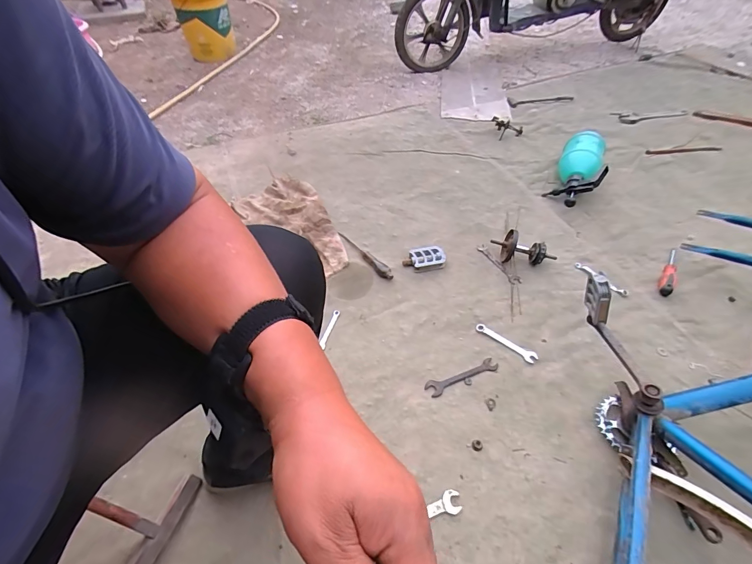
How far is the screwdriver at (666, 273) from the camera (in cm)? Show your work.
Opposite edges: (671, 249), (665, 297)
Actual size across the line of sight ≈ 12.3 cm
Size in the image = sqrt((671 - 665)^2 + (297 - 249)^2) = 48 px
Focal length ≈ 370 px
Depth = focal length * actual size / size in the image = 370 * 12.3 / 48 = 94.8 cm
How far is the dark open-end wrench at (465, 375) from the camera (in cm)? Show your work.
Opposite edges: (424, 390), (492, 362)
Actual size across the line of sight ≈ 15.8 cm
Size in the image = sqrt((492 - 424)^2 + (390 - 362)^2) = 74 px
Depth = focal length * actual size / size in the image = 370 * 15.8 / 74 = 79.0 cm
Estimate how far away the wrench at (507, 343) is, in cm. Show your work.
Opposite edges: (475, 326), (537, 360)
Actual size across the line of sight ≈ 16.3 cm
Size in the image = sqrt((537 - 475)^2 + (360 - 326)^2) = 71 px
Depth = focal length * actual size / size in the image = 370 * 16.3 / 71 = 84.9 cm
